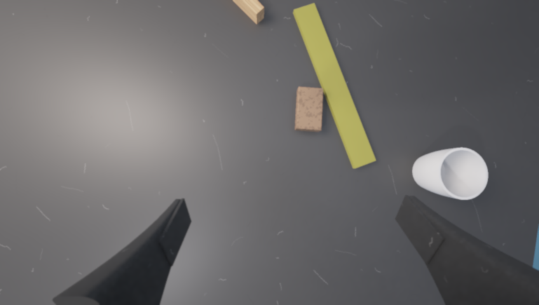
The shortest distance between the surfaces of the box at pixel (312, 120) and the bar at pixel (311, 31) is 0.4 cm.
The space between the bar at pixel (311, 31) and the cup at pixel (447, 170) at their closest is 4.9 cm.
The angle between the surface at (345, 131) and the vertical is 89 deg.
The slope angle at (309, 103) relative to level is 0 deg.
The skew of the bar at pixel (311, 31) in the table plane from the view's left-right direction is 70 deg.
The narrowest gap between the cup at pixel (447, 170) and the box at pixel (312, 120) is 12.4 cm.
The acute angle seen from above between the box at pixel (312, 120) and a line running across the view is 86 deg.
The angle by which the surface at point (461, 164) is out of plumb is 7 deg.
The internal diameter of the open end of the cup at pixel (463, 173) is 5.0 cm.
